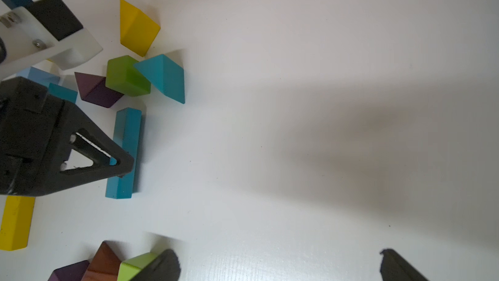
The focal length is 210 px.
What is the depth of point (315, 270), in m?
0.165
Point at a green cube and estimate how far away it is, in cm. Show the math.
Position in the image: (125, 80)
Edges: (127, 94), (130, 57)
Apparent size = √((130 - 127)² + (94 - 57)²) = 37 px
Physical size ≈ 4.0 cm
Depth = focal length · physical size / apparent size = 210 · 4.0 / 37 = 22.7 cm
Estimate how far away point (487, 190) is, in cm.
14.3
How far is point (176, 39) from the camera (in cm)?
24.3
